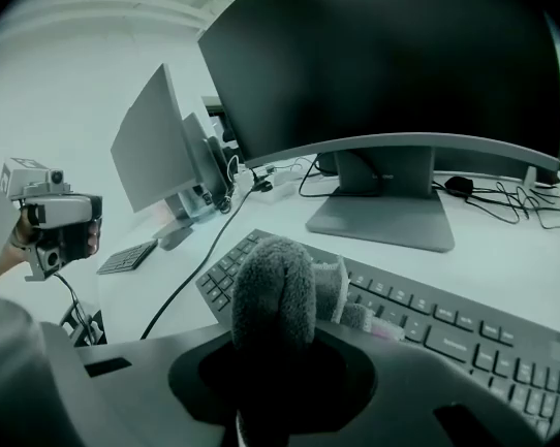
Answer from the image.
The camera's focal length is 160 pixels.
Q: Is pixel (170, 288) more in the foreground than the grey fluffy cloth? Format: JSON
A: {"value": false}
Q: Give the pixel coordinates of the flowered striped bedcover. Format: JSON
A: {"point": null}
